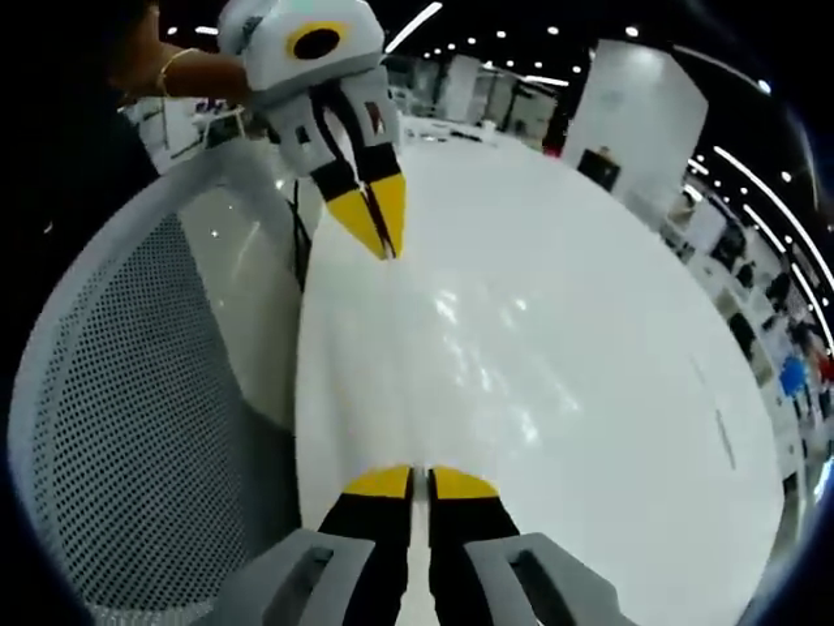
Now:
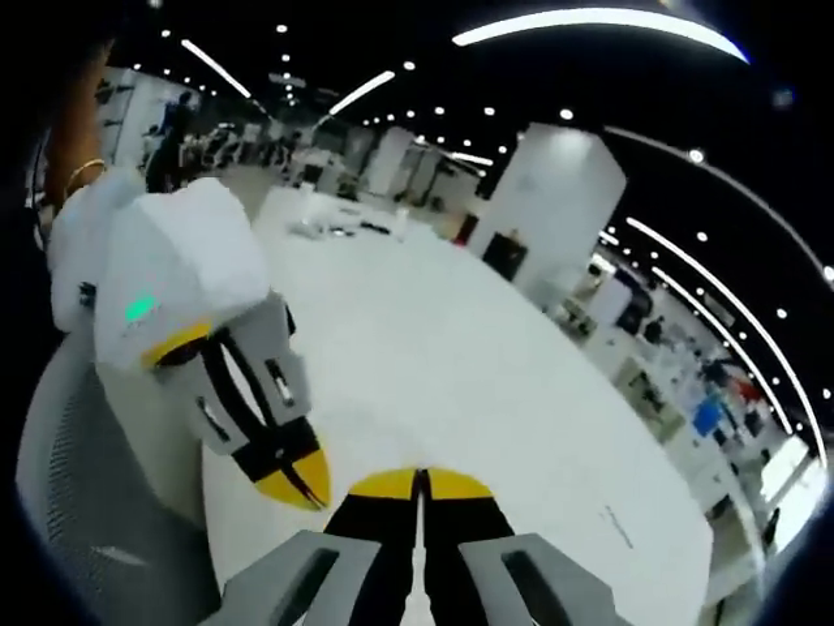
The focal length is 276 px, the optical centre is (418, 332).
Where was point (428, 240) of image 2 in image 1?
[519, 149]
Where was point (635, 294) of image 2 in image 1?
[729, 225]
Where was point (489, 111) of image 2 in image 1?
[552, 30]
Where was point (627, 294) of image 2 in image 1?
[721, 222]
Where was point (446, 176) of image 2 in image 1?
[524, 99]
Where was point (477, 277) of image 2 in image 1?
[569, 181]
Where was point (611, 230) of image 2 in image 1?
[700, 158]
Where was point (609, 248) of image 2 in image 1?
[699, 178]
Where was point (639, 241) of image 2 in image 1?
[728, 174]
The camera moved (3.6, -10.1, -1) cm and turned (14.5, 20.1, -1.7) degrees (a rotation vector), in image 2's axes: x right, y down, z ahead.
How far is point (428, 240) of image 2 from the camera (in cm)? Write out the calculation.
In image 1: (519, 149)
Lens distortion: too large to triangulate
Estimated depth: about 133.1 cm
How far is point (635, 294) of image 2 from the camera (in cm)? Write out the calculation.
In image 1: (729, 225)
Lens distortion: too large to triangulate
Estimated depth: about 274.0 cm
